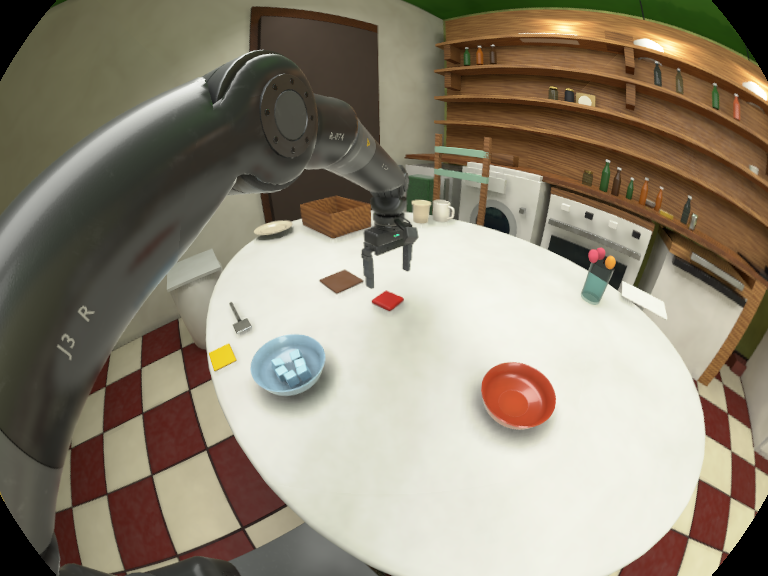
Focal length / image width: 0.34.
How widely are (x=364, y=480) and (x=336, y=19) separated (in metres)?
2.96

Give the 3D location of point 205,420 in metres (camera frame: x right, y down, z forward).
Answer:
(-0.926, 0.688, 1.022)

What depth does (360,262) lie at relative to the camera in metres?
0.90

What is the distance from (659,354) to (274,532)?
1425mm

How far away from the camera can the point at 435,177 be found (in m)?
1.91

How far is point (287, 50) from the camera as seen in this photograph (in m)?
1.34

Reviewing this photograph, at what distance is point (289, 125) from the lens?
0.14 metres

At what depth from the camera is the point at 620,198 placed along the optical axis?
49.55 inches

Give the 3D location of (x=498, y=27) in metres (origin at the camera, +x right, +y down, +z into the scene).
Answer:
(1.143, -2.601, 1.509)

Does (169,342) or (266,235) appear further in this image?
(169,342)

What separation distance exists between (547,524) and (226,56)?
2.65 m

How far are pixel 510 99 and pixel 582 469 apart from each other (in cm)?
258.1

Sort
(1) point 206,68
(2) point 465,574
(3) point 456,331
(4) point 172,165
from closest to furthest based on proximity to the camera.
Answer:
(4) point 172,165
(2) point 465,574
(3) point 456,331
(1) point 206,68

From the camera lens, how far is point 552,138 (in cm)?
178.8

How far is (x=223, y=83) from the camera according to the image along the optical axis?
91 mm

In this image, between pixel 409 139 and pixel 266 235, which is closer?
pixel 266 235

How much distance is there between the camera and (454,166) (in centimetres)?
255.7

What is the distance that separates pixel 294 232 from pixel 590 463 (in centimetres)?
132.3

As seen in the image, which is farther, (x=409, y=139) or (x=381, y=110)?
(x=409, y=139)

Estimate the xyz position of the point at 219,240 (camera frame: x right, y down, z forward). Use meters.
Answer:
(-1.320, -0.381, 1.802)

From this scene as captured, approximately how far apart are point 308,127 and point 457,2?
3.51 metres

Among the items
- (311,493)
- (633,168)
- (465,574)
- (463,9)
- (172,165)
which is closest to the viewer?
(172,165)

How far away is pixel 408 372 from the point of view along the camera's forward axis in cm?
49.4
